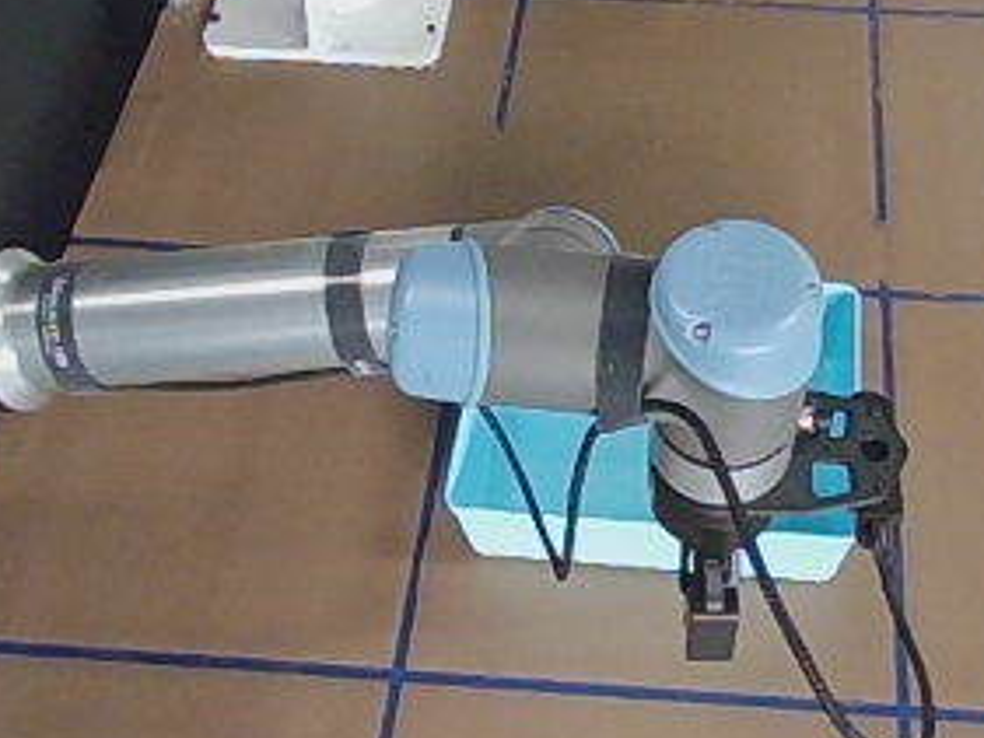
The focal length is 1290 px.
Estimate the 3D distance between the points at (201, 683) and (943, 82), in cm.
94.6
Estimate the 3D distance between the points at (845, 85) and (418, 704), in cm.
78.4
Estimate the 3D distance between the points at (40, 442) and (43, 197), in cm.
38.9
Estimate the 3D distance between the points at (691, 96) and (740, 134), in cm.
7.6
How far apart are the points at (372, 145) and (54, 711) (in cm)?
61.8
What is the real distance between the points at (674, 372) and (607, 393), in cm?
3.3
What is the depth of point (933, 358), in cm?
119.6
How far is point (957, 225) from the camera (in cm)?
128.9
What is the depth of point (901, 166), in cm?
133.4
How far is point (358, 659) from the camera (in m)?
1.031
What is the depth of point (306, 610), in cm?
105.6
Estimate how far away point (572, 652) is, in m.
1.033
